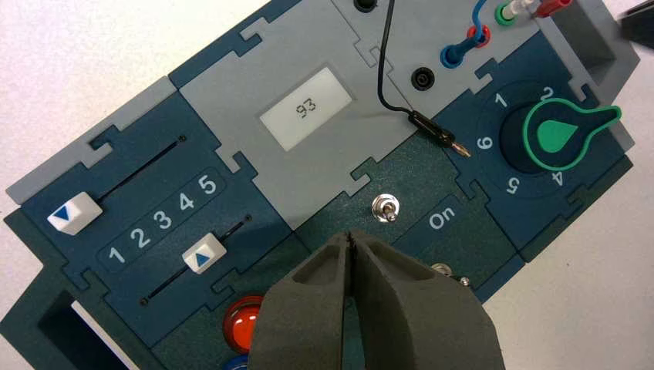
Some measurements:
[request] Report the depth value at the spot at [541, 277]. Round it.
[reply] 12 inches.
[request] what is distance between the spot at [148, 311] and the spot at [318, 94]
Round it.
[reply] 6 inches.
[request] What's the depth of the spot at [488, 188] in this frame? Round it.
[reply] 8 inches.
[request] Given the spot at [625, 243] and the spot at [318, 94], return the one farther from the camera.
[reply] The spot at [625, 243].
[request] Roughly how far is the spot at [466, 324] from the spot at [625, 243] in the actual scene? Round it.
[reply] 14 inches.
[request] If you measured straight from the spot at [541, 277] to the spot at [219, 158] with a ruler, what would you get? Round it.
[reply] 12 inches.
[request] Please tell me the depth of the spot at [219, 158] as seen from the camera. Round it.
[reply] 7 inches.
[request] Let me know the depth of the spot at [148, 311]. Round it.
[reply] 7 inches.
